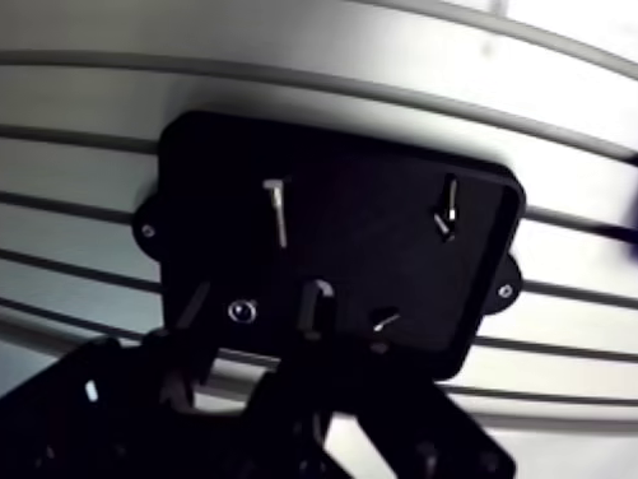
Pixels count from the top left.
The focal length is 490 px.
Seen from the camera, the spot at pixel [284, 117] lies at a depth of 0.256 meters.
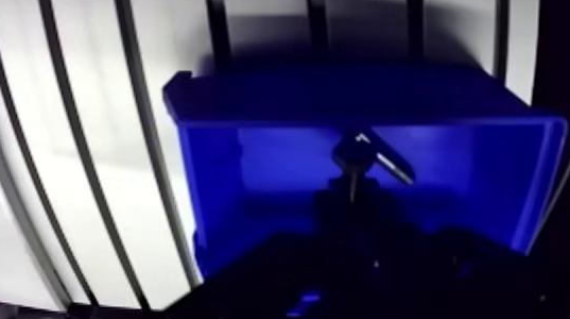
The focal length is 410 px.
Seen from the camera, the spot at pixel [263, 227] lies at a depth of 0.234 meters.
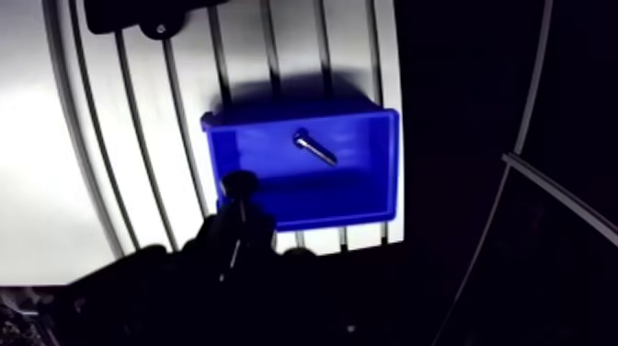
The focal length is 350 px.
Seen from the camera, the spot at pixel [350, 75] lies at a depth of 0.334 meters.
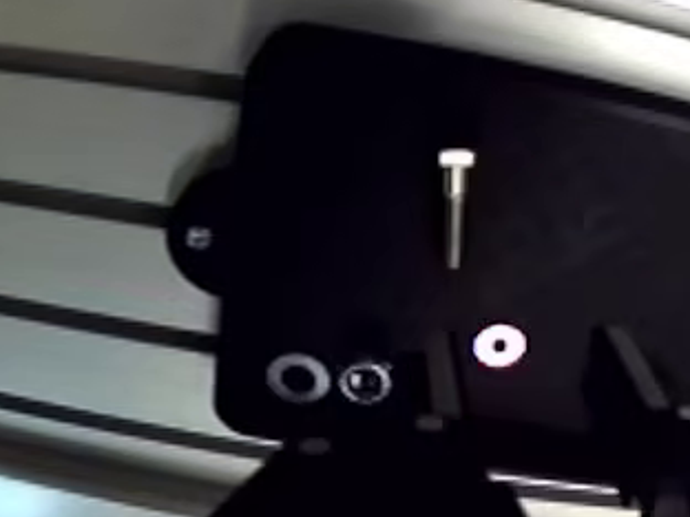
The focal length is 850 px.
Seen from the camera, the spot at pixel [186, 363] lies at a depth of 0.320 meters.
